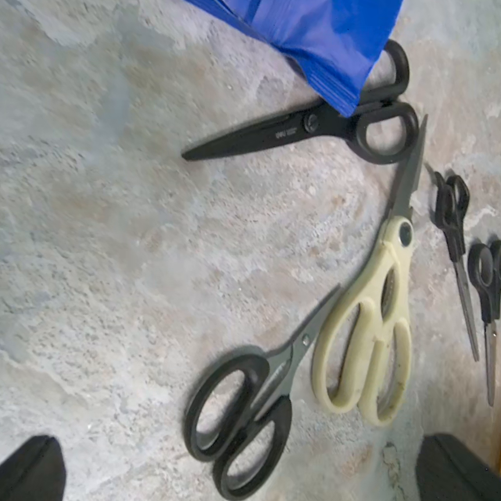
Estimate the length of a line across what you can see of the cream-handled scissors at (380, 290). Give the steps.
Physical size ≈ 19.1 cm
Endpoints: (350, 410), (425, 118)
Size in the image = sqrt((425 - 350)^2 + (410 - 118)^2) = 301 px
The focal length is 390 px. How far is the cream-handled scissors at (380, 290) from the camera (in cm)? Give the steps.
Distance = focal length * physical size / size in the image = 390 * 19.1 / 301 = 24.7 cm
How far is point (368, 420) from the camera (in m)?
0.24
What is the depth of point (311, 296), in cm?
21.8
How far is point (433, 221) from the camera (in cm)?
29.5
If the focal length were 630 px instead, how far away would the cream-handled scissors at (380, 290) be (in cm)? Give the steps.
Distance = focal length * physical size / size in the image = 630 * 19.1 / 301 = 40.0 cm
